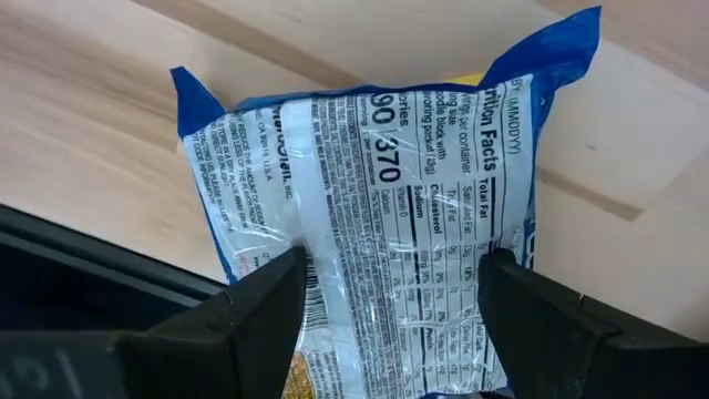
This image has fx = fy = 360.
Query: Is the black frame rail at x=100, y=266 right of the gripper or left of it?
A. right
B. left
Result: B. left
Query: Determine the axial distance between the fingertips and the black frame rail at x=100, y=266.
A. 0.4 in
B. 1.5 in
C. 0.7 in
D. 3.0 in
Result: B. 1.5 in
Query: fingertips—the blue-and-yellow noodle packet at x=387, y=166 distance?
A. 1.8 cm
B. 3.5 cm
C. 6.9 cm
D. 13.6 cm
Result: B. 3.5 cm
